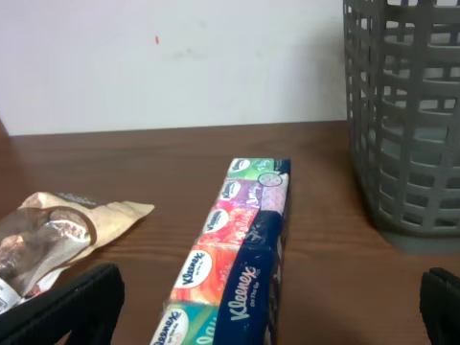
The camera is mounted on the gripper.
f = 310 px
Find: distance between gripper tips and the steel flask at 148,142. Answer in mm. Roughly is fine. I'd need a view that shows the steel flask, and this one doesn't.
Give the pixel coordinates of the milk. I don't see the milk anywhere in the frame.
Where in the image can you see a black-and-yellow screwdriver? I can't find the black-and-yellow screwdriver in this picture.
